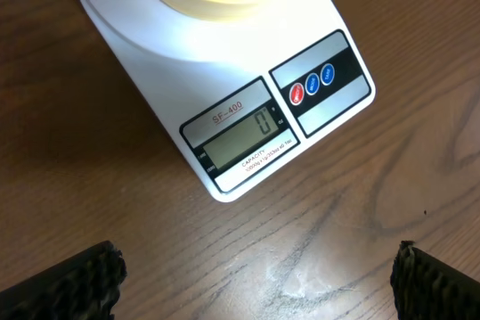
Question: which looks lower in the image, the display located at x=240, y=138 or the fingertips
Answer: the fingertips

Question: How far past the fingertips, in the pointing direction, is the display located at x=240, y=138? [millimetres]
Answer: ~114 mm

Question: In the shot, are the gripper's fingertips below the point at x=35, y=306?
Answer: no

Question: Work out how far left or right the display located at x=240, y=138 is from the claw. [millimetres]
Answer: left: 14 mm

